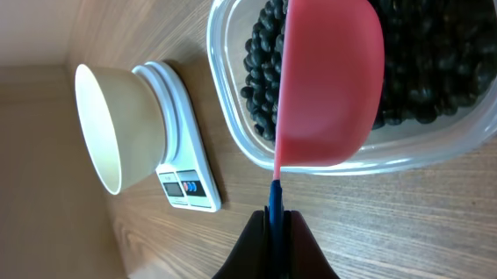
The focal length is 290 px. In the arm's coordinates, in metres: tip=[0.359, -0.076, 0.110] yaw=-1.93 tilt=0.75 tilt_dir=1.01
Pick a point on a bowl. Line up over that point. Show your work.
Bowl: pixel (405, 146)
Going straight down, the gripper lands at: (356, 171)
Offset right in the picture ≈ 0.020 m
Offset up in the picture ≈ 0.017 m
Picture right, in the arm's axes = (cos(yaw), sin(yaw)) = (cos(-1.93), sin(-1.93)) = (-0.352, -0.936)
Picture up, in the arm's axes = (-sin(yaw), cos(yaw)) = (0.936, -0.352)
Move = offset right × picture right + offset up × picture up = 0.020 × (-0.352, -0.936) + 0.017 × (0.936, -0.352) = (0.009, -0.025) m
Target = tip + move = (0.359, -0.076) + (0.009, -0.025) = (0.368, -0.101) m
Distance to move = √(0.009² + (-0.025)²) = 0.027 m
Lined up already (within 0.02 m)? 0.027 ≥ 0.02, so no
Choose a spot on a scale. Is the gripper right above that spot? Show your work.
Scale: pixel (186, 179)
Going straight down, the gripper lands at: (356, 171)
Offset right in the picture ≈ -0.276 m
Offset up in the picture ≈ -0.129 m
Picture right, in the arm's axes = (cos(yaw), sin(yaw)) = (cos(-1.93), sin(-1.93)) = (-0.352, -0.936)
Picture up, in the arm's axes = (-sin(yaw), cos(yaw)) = (0.936, -0.352)
Move = offset right × picture right + offset up × picture up = -0.276 × (-0.352, -0.936) + (-0.129) × (0.936, -0.352) = (-0.024, 0.304) m
Target = tip + move = (0.359, -0.076) + (-0.024, 0.304) = (0.335, 0.228) m
Distance to move = √((-0.024)² + 0.304²) = 0.305 m
Lined up (within 0.02 m)? 0.305 ≥ 0.02, so no
